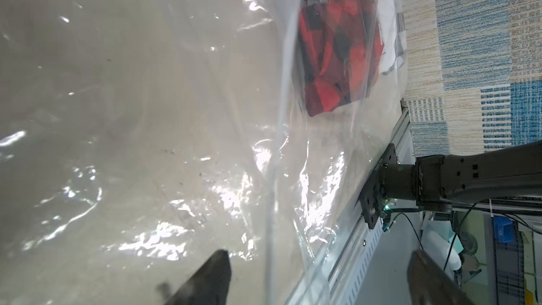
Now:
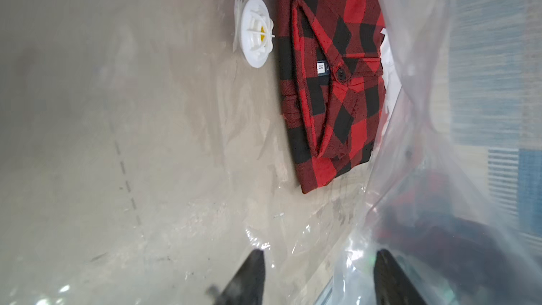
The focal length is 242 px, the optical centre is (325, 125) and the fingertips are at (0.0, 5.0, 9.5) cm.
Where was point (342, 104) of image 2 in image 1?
[339, 24]
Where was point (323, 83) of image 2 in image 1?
[318, 0]
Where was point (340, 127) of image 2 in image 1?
[338, 48]
